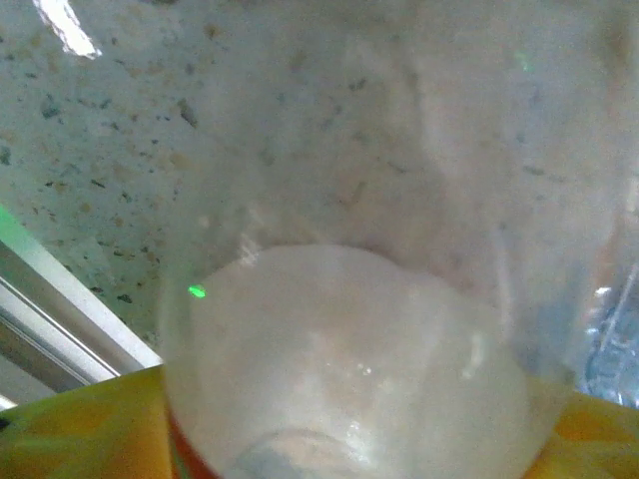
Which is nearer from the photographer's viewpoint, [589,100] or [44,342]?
[589,100]

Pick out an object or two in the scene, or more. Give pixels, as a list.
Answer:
- clear bottle (349, 300)

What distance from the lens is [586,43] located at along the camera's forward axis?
71mm

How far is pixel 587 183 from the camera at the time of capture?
8.9 centimetres

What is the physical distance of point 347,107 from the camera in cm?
7.2

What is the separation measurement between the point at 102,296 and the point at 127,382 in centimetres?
2.2

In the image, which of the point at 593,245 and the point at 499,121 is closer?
the point at 499,121

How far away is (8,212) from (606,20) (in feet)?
0.388

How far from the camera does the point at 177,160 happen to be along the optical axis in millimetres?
73

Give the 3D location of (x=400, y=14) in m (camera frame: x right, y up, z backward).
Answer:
(0.014, 0.038, -0.065)

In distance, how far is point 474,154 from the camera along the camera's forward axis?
81mm

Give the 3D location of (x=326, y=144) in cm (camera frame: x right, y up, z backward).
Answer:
(0.1, 1.8, -7.6)

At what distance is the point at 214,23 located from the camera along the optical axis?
0.202ft

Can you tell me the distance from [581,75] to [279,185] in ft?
0.206

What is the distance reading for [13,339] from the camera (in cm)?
11.1

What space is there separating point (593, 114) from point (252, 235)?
0.076 metres

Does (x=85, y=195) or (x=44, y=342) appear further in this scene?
(x=44, y=342)

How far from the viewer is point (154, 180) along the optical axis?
0.246 ft
